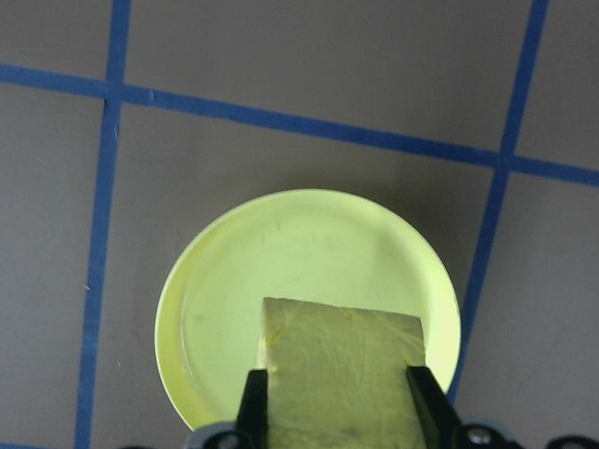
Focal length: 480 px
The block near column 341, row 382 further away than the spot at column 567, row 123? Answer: No.
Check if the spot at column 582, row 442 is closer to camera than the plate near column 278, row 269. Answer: Yes.
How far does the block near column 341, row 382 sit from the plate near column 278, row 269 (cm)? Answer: Just about 15.7 centimetres.
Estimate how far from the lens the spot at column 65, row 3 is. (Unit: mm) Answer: Somewhere near 260 millimetres.
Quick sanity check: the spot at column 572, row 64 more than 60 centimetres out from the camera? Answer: No.
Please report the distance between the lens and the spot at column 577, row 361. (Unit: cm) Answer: Depth: 32.4 centimetres.
